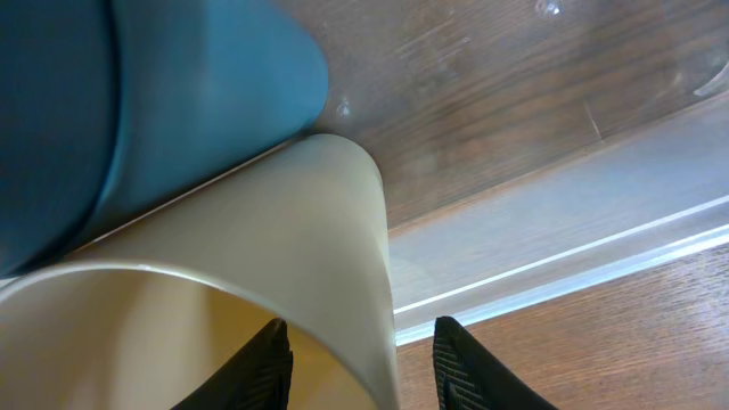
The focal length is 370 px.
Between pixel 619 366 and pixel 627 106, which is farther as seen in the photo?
pixel 619 366

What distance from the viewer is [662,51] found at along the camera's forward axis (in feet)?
0.61

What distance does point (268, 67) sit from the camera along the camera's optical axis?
8.63 inches

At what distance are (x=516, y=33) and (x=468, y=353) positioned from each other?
0.18 metres

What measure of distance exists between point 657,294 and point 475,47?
7.16 inches

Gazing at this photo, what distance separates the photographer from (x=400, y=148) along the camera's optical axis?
0.22 m

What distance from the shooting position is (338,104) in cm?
22.2

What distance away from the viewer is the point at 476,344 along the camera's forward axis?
0.08 metres

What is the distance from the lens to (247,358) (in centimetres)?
7.1

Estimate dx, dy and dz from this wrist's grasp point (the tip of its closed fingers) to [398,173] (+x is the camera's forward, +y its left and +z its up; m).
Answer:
(0.131, -0.021, 0.053)

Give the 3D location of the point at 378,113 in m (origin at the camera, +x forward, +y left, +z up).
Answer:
(0.219, -0.008, 0.055)

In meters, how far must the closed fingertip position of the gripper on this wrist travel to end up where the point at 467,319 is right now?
0.17

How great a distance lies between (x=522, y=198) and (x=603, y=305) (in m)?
0.09

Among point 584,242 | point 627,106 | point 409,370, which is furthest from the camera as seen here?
point 409,370

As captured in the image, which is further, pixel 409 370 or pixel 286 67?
pixel 409 370

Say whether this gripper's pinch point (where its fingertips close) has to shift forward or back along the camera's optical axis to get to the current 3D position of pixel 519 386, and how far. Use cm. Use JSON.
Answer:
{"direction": "back", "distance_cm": 3.5}

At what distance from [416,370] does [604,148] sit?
187 mm

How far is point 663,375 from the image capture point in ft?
0.76

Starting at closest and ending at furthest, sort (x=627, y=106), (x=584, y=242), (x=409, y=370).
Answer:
(x=627, y=106) → (x=584, y=242) → (x=409, y=370)

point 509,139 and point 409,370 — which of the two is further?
point 409,370

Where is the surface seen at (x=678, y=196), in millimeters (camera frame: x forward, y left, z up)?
(203, -173, 5)

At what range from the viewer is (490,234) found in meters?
0.23

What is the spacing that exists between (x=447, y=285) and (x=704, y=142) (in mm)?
159

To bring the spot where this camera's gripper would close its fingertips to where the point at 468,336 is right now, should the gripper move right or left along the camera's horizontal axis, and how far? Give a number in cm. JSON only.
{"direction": "right", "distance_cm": 2.4}

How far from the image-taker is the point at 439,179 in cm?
22.3

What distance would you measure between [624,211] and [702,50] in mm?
87

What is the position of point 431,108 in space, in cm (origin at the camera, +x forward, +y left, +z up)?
(21.3, -3.8, 5.6)
